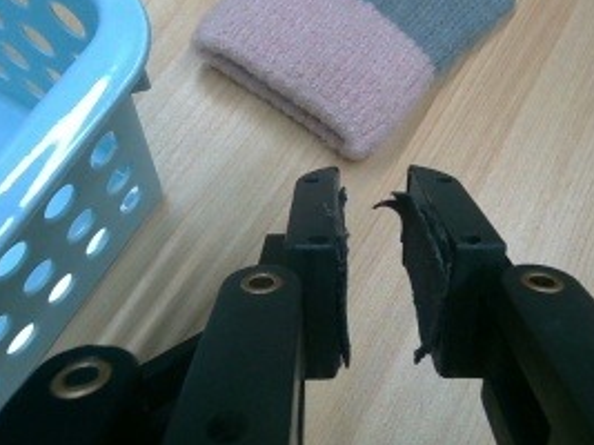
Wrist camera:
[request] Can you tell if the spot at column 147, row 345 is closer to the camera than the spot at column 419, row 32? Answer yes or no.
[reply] yes
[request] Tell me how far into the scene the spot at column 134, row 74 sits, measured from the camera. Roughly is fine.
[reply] around 9 cm
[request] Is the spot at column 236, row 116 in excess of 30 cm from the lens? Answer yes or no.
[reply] no
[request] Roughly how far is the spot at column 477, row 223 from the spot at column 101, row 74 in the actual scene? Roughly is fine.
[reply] around 7 cm
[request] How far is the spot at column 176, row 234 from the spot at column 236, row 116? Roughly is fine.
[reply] around 5 cm
